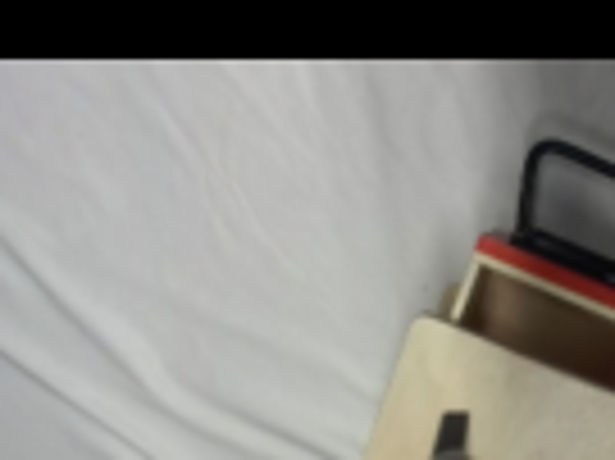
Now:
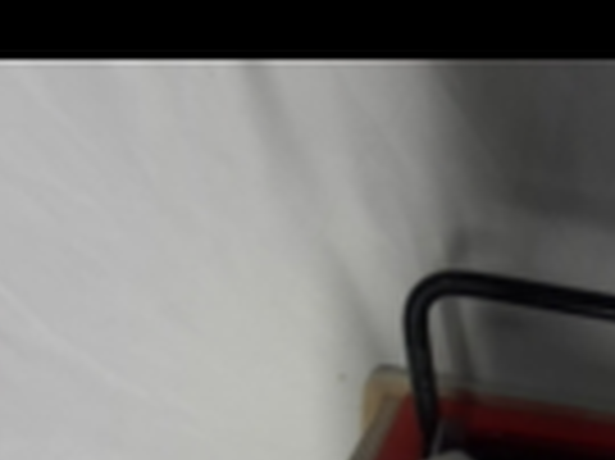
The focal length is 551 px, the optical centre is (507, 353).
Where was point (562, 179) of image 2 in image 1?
[573, 203]
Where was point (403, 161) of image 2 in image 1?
[492, 176]
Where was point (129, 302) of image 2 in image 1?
[316, 222]
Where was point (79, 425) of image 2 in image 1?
[255, 291]
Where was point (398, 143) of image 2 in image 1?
[492, 167]
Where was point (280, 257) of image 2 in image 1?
[411, 213]
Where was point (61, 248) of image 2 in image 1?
[288, 183]
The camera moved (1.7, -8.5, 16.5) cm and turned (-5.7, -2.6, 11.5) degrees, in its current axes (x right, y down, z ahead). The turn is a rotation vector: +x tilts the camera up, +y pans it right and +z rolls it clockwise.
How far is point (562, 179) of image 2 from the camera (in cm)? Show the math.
Match in image 1: (573, 203)
Lens distortion: small
With the camera's turn undone = (573, 203) rotated by (5.7, 2.6, -11.5) degrees = (563, 128)
Shift in y = 128 − 179 = -51 px
Pixels from centre = 128 − 353 = -225 px
Depth = (focal length × move down − pixels from centre × move ahead) / shift = (551 × (-8.5) − (-225) × 16.5) / (-51) = (-4683.5 − (-3712.5)) / (-51) = -971 / (-51) = 19.0 cm
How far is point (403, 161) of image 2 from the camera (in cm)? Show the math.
Match in image 1: (492, 176)
Lens distortion: small
With the camera's turn undone = (492, 176) rotated by (5.7, 2.6, -11.5) degrees = (475, 118)
Shift in x = 475 − 403 = 72 px
Pixels from centre = 475 − 507 = -32 px
Depth = (focal length × move right − pixels from centre × move ahead) / shift = (551 × 1.7 − (-32) × 16.5) / 72 = (936.7 − (-528)) / 72 = 1464.7 / 72 = 20.3 cm
